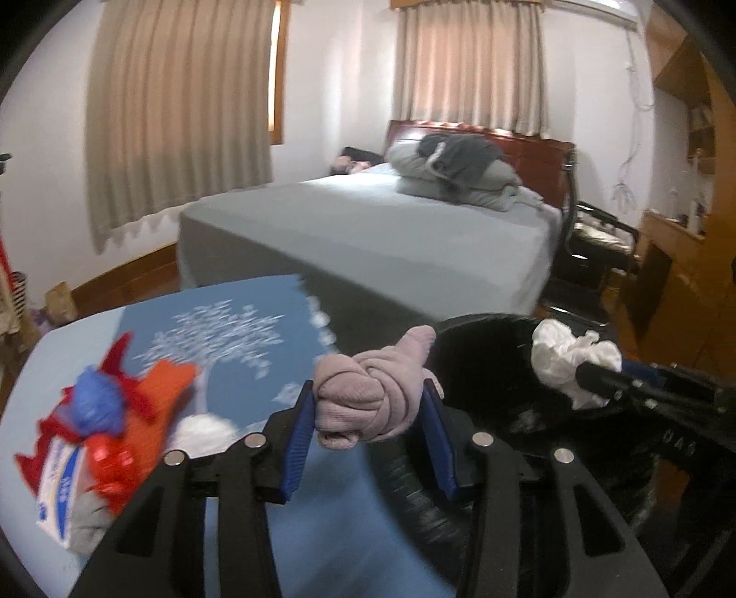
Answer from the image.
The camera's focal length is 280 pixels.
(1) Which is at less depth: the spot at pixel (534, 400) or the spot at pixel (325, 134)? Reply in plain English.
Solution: Closer: the spot at pixel (534, 400)
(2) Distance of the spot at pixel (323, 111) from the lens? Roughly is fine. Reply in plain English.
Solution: Looks like 2.3 metres.
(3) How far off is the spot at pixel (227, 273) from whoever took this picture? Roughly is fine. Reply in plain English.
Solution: The camera is 1.1 metres from the spot at pixel (227, 273).
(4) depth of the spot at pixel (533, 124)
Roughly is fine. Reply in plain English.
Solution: 1.6 metres, roughly.
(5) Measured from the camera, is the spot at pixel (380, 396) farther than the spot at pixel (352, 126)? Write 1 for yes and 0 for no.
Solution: 0
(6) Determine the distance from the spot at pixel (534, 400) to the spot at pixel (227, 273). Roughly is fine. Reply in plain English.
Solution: Estimated: 1.2 metres.
